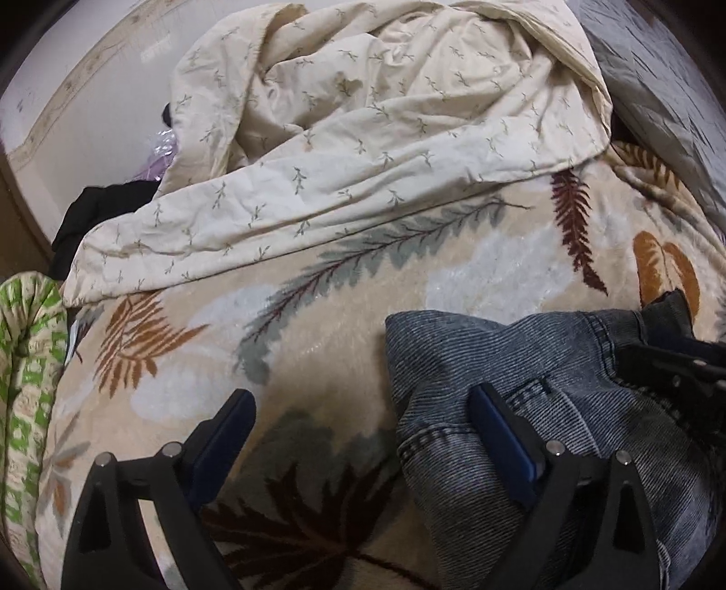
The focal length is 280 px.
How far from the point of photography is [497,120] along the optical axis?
220 mm

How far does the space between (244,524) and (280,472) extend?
0.036 meters

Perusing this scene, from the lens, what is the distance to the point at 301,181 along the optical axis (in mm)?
221

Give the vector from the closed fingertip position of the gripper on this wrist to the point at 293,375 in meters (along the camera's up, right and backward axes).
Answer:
(-0.001, -0.036, -0.019)

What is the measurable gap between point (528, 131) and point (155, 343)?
0.431 meters

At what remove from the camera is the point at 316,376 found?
0.147 meters

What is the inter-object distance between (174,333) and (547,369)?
0.826 ft

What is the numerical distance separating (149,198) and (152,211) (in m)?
0.129

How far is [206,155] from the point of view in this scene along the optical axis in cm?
22.9

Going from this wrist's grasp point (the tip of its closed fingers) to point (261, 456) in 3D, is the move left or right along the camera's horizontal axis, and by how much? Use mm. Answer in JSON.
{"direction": "left", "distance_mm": 49}

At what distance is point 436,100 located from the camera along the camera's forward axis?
0.229 meters

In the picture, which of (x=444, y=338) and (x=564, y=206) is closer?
(x=444, y=338)

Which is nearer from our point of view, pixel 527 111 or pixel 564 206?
pixel 564 206

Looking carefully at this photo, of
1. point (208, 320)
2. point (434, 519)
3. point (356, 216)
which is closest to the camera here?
point (434, 519)

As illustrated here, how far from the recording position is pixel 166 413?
0.474 ft

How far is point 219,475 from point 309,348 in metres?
0.093

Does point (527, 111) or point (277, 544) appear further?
point (527, 111)

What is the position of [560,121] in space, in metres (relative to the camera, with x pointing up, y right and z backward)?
(0.236, 0.251, -0.216)

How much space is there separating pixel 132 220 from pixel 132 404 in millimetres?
199

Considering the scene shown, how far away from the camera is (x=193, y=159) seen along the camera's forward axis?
223 millimetres

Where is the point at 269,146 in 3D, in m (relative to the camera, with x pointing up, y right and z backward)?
(0.191, -0.103, -0.271)

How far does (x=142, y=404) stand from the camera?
151 mm

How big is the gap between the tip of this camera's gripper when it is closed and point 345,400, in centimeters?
1.3

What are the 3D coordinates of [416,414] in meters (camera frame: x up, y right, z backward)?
(-0.041, 0.023, -0.105)

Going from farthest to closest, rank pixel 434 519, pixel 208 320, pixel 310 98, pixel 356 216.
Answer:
pixel 310 98
pixel 356 216
pixel 208 320
pixel 434 519

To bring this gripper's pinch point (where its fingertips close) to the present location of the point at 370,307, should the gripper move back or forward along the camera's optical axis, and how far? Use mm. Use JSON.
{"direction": "forward", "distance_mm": 40}

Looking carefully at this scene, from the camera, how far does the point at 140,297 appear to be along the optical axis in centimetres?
23.4
